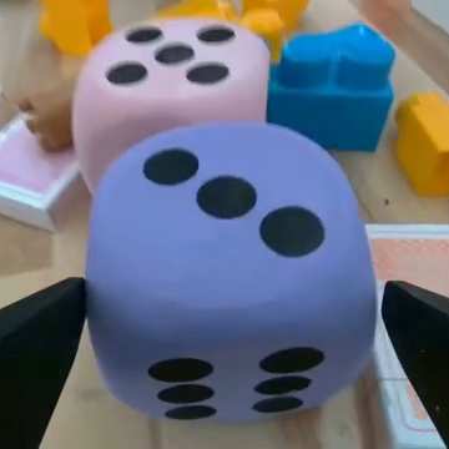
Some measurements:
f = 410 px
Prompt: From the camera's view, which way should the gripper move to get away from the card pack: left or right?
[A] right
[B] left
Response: B

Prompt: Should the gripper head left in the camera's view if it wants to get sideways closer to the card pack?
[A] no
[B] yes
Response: A

